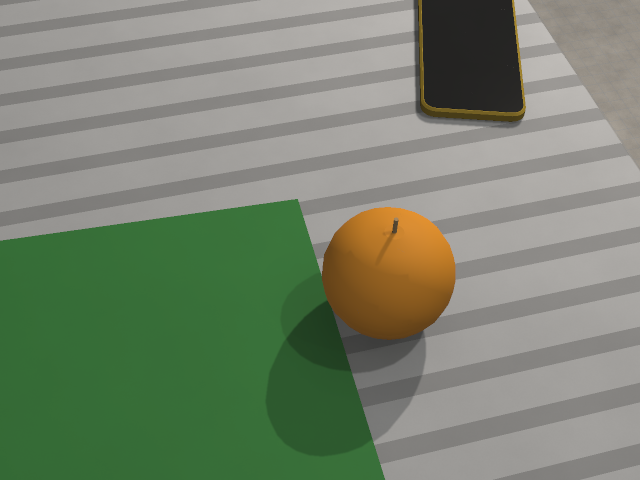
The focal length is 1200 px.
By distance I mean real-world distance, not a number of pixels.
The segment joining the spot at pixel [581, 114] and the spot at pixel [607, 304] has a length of 17 centimeters.
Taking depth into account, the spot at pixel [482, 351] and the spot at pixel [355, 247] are 10 centimeters apart.
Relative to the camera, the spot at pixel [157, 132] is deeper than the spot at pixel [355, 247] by 15 centimeters.
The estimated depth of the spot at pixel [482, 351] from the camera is 68 centimeters.
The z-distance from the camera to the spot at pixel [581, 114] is 82 centimeters.
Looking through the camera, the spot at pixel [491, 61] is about 84 centimeters away.
